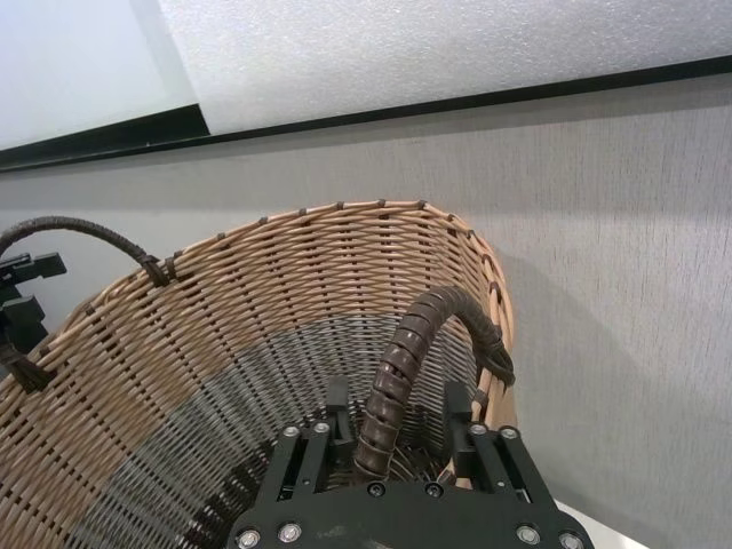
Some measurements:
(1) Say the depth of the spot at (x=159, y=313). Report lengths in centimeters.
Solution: 42.5 cm
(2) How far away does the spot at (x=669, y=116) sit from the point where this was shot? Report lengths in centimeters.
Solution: 36.2 cm
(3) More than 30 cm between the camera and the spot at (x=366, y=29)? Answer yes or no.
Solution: yes
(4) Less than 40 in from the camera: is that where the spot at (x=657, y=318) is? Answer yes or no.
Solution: yes
